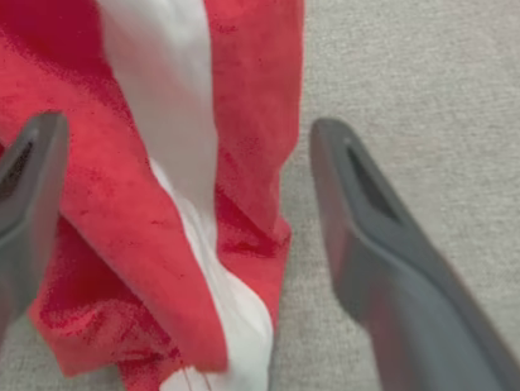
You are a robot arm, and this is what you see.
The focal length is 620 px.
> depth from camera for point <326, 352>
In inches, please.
7.7 inches.
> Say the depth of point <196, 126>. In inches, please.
It's roughly 6.1 inches from the lens.
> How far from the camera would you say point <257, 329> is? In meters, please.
The depth is 0.179 meters.
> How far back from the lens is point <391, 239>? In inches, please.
Around 3.4 inches.
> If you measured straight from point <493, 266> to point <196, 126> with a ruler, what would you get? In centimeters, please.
Close to 10.8 centimeters.
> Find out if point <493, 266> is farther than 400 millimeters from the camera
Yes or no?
no
